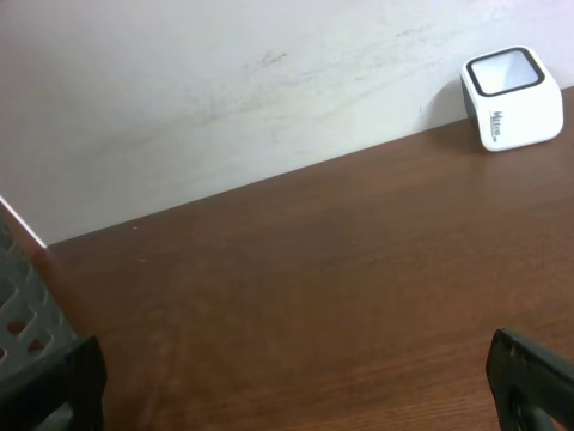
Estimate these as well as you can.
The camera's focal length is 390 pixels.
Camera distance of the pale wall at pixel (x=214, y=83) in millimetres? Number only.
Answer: 576
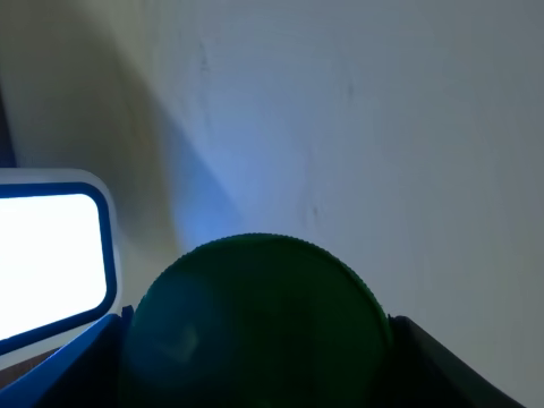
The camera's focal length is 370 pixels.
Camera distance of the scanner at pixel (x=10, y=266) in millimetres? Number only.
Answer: 160
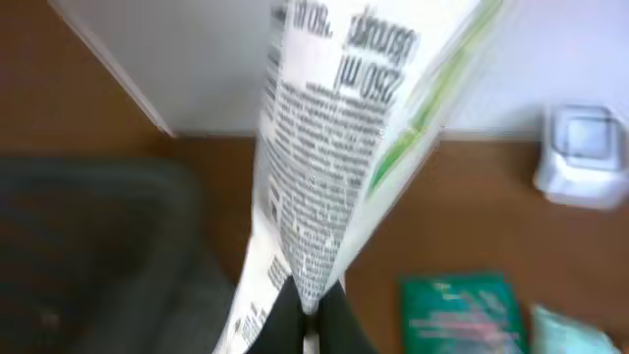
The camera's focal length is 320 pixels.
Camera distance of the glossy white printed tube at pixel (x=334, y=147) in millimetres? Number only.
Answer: 80
